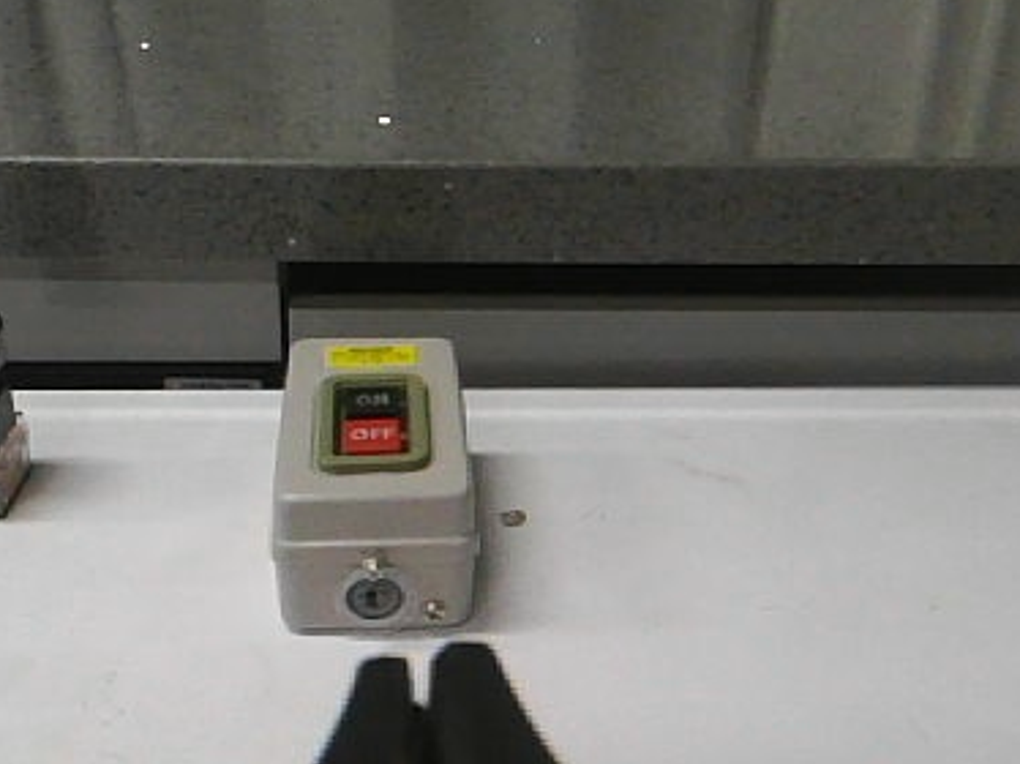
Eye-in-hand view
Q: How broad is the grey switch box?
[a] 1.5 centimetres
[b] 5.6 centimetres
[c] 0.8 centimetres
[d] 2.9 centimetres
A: [b] 5.6 centimetres
